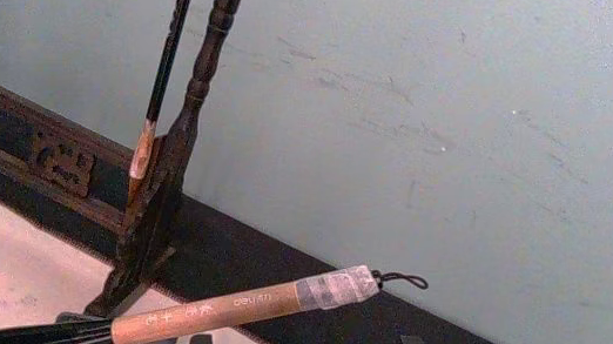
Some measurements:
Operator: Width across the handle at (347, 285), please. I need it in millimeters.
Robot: Best guess: 13 millimeters.
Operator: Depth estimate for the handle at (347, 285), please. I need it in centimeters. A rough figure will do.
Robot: 19 centimeters from the camera.
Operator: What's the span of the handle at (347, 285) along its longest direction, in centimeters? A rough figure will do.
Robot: Estimated 11 centimeters.
